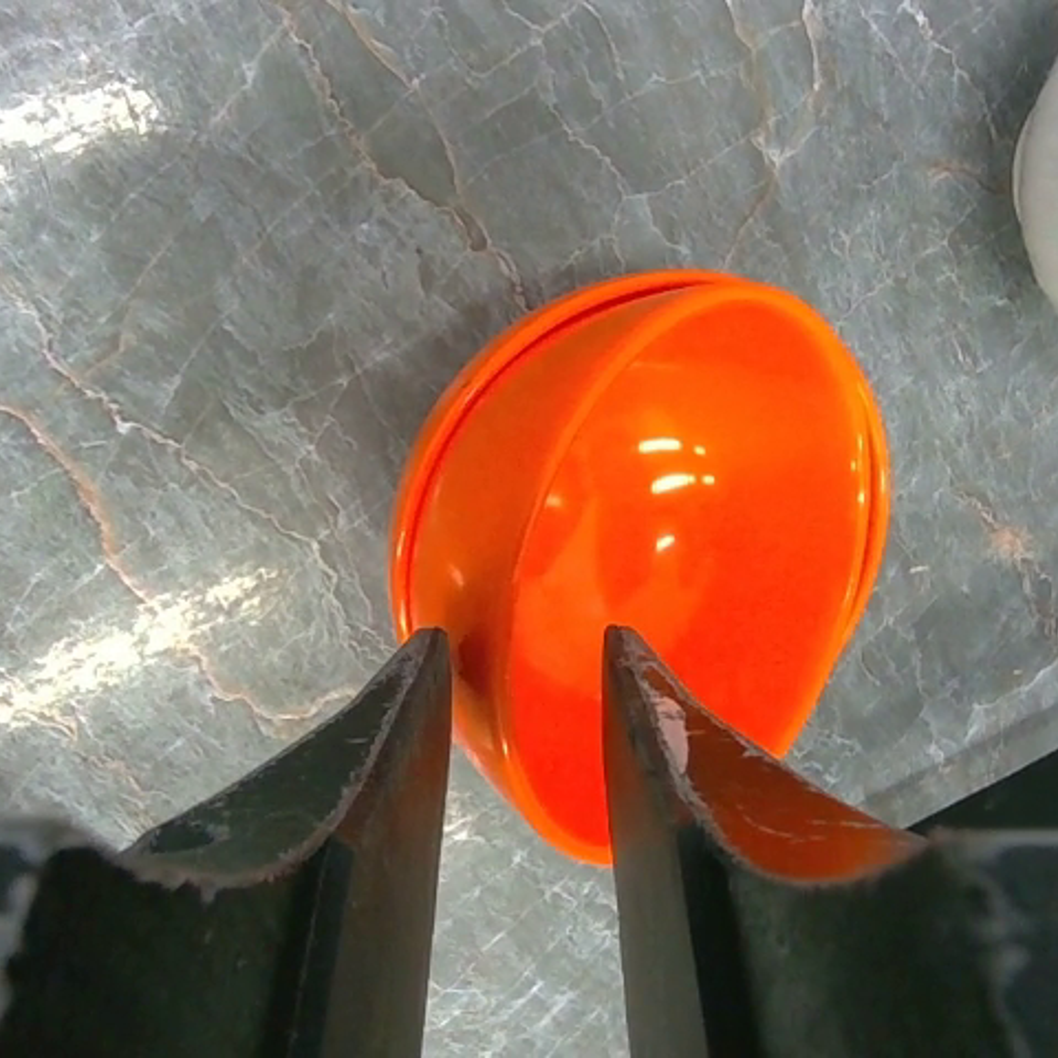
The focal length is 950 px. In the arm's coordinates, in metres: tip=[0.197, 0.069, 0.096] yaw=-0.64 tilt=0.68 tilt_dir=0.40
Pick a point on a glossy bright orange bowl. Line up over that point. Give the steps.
Glossy bright orange bowl: pixel (646, 483)
Where the gripper would land: (521, 651)
Offset right in the image ≈ 0.050 m
Offset up in the image ≈ 0.010 m
Image right, in the arm's axes = (cos(yaw), sin(yaw)) = (cos(-0.64), sin(-0.64)) = (0.802, -0.597)
Image up, in the arm's axes = (-sin(yaw), cos(yaw)) = (0.597, 0.802)
Move = offset right * image right + offset up * image up = 0.050 * (0.802, -0.597) + 0.010 * (0.597, 0.802) = (0.046, -0.022) m
Target = tip + move = (0.197, 0.069) + (0.046, -0.022) = (0.243, 0.047) m
Length of the move = sqrt(0.046^2 + (-0.022)^2) = 0.051 m
Lined up to begin with (within 0.02 m)? 0.051 >= 0.02, so no
